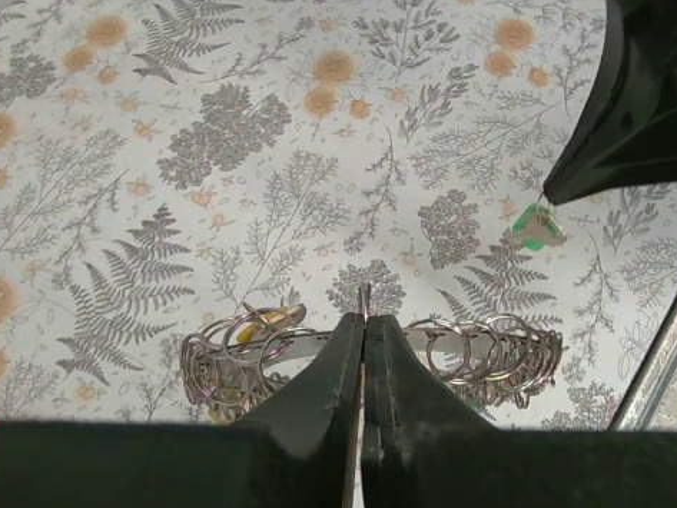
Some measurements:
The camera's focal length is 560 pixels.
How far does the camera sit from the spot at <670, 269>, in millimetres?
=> 441 mm
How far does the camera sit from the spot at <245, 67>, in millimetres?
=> 549 mm
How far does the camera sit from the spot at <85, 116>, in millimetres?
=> 542 mm
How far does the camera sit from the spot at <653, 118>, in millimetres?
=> 210 mm
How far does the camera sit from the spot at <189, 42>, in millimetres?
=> 566 mm
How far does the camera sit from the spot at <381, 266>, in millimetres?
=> 462 mm
